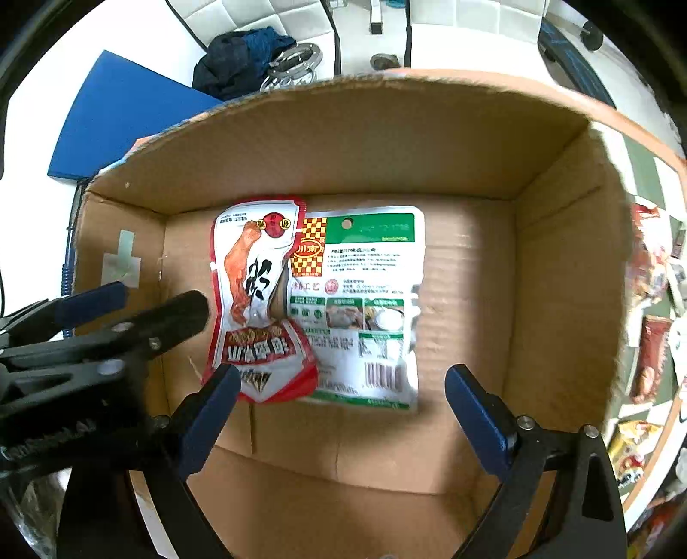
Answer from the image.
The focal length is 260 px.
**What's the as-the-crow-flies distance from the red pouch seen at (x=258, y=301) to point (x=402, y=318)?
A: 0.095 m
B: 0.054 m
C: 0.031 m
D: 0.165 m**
A: 0.095 m

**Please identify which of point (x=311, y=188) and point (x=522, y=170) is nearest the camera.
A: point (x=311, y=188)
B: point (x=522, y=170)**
B: point (x=522, y=170)

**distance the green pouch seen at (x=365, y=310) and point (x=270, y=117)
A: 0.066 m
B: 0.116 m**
B: 0.116 m

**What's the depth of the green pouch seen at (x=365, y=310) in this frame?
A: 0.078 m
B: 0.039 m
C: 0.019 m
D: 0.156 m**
D: 0.156 m

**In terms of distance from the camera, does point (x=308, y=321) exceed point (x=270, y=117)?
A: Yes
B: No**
A: Yes

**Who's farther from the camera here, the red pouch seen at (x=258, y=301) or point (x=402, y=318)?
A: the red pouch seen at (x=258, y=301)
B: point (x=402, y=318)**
A: the red pouch seen at (x=258, y=301)

